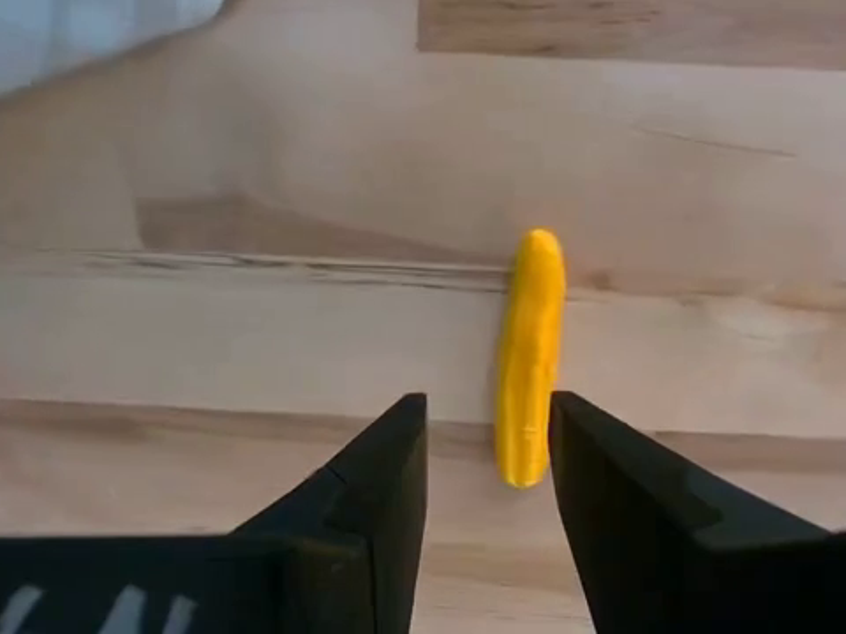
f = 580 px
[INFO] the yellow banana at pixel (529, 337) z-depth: 13 cm.
